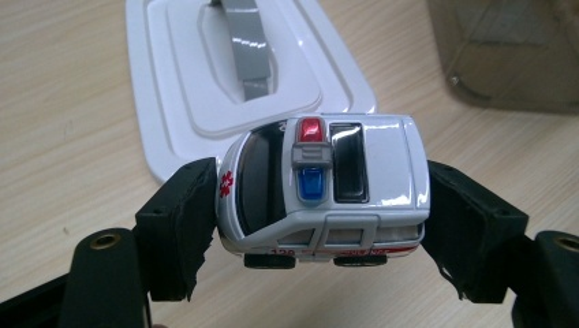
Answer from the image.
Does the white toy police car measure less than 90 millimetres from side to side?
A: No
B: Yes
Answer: B: Yes
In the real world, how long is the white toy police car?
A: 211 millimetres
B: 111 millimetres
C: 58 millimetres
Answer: C: 58 millimetres
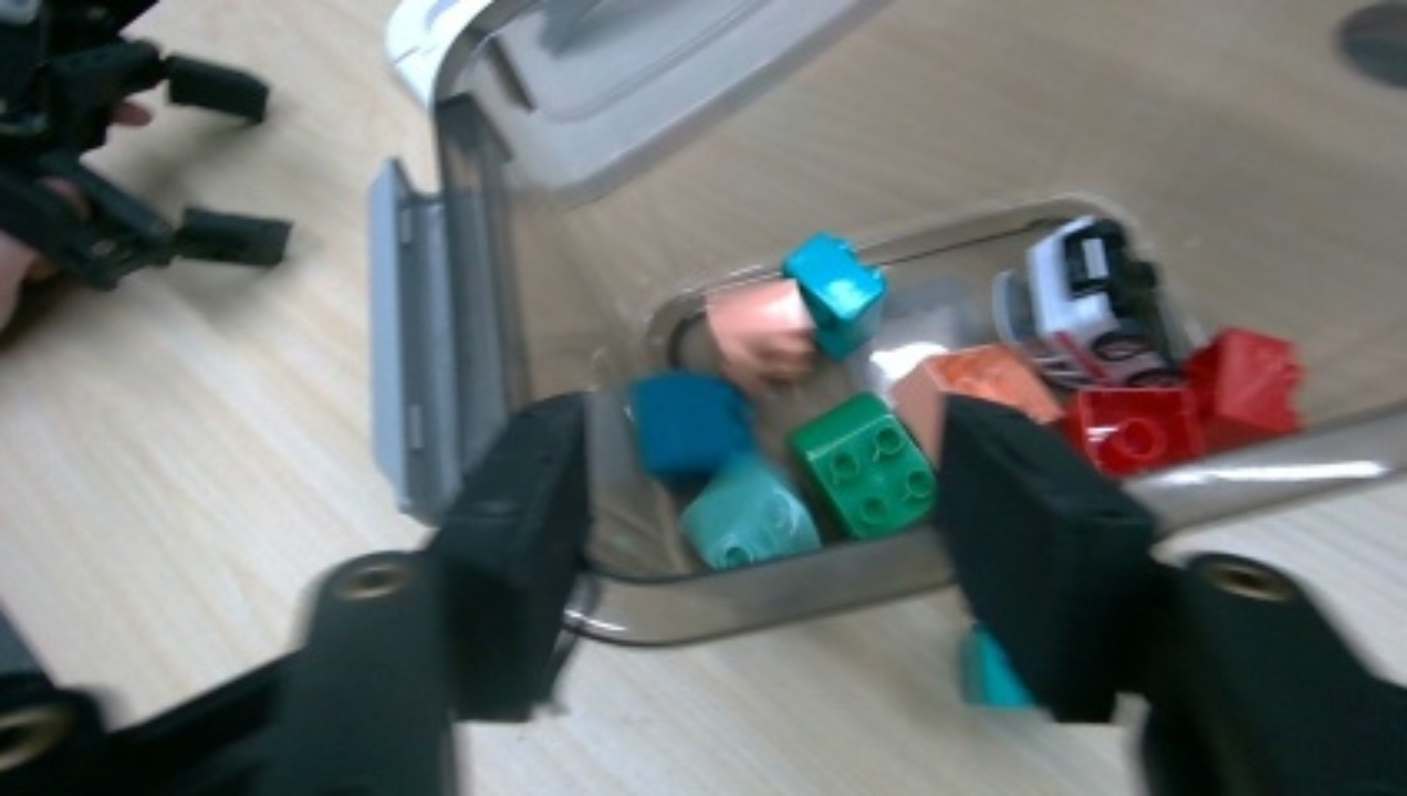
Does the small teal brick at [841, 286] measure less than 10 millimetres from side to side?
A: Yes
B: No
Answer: B: No
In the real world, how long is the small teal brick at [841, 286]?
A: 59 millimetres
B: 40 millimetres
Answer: B: 40 millimetres
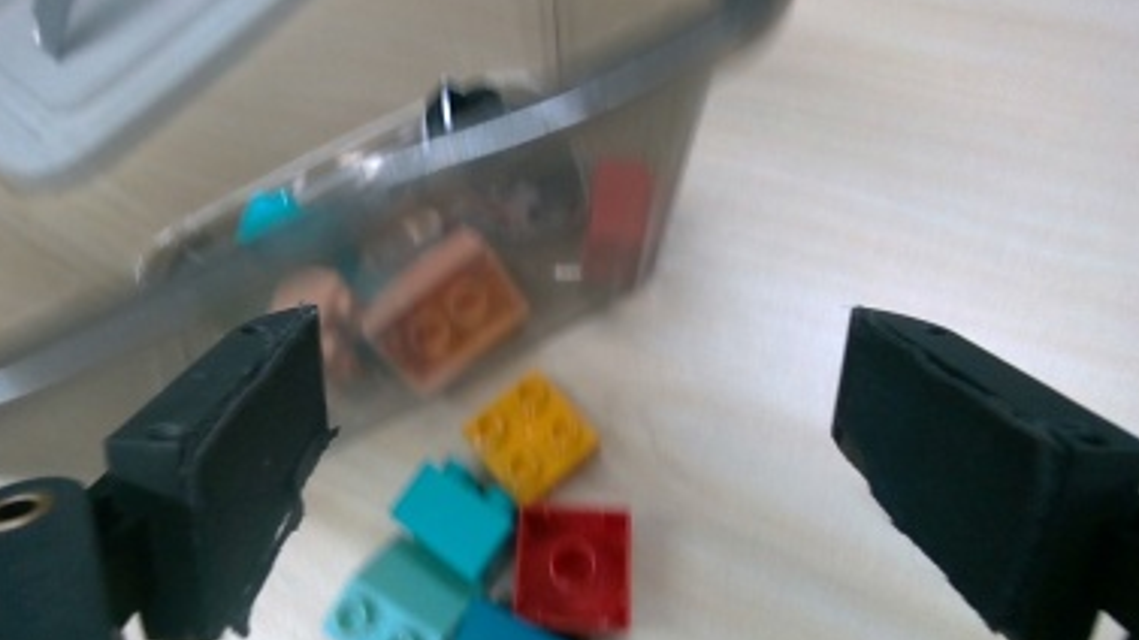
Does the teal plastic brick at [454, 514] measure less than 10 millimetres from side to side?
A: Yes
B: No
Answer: B: No
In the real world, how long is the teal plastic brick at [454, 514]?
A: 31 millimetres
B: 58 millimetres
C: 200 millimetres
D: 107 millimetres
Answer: A: 31 millimetres
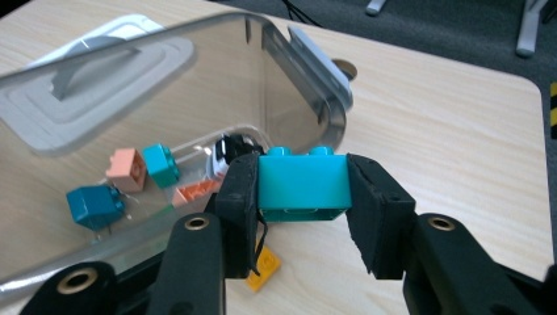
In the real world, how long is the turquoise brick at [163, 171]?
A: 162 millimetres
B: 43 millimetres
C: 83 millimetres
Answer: B: 43 millimetres
